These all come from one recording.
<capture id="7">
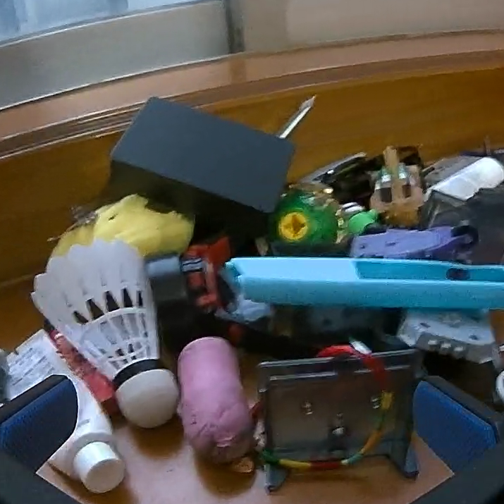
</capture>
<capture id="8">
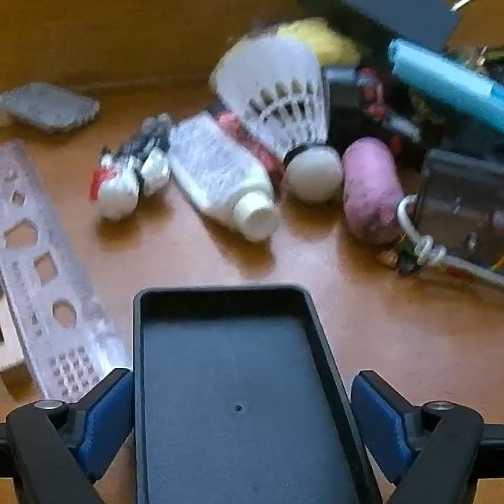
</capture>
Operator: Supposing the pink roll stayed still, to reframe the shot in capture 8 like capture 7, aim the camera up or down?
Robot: Up
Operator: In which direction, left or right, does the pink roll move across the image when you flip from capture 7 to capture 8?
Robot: Right
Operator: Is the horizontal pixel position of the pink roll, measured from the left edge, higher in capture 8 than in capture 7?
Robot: Yes
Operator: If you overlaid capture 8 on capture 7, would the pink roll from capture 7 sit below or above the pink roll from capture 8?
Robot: Below
